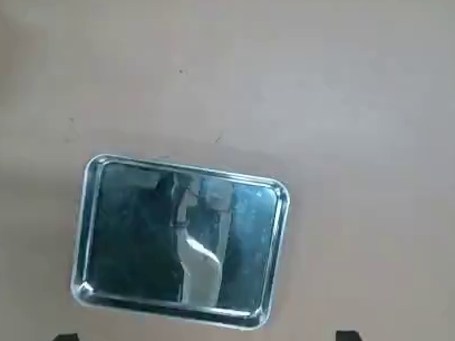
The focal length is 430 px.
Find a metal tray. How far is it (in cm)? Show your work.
Position in the image: (178, 240)
Edges: (78, 226), (277, 256)
Size in pixels = √((277 − 78)² + (256 − 226)²) = 201 px
True size ≈ 26.9 cm
Depth = focal length × true size / size in pixels = 430 × 26.9 / 201 = 57.5 cm
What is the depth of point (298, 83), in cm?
56.4
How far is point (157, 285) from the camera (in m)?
0.58
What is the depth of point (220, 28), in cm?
55.6
